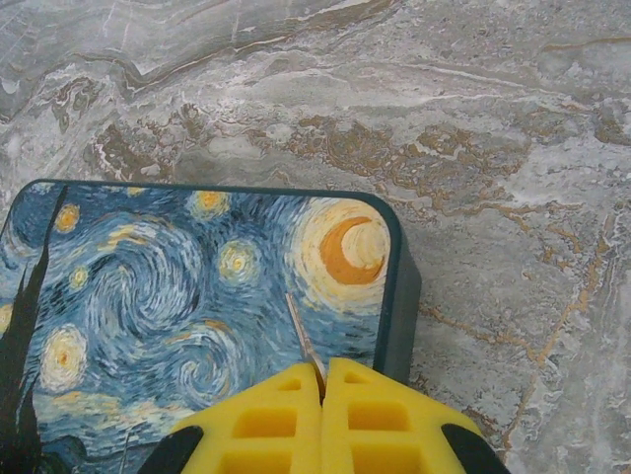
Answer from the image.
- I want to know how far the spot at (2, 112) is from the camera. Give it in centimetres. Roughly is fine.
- 34 cm
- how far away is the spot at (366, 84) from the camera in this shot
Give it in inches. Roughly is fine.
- 8 in
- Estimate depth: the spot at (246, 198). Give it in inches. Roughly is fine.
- 5 in
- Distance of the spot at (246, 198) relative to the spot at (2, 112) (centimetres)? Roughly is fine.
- 34 cm
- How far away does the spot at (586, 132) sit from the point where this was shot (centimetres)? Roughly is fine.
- 17 cm
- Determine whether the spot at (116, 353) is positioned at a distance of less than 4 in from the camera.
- no
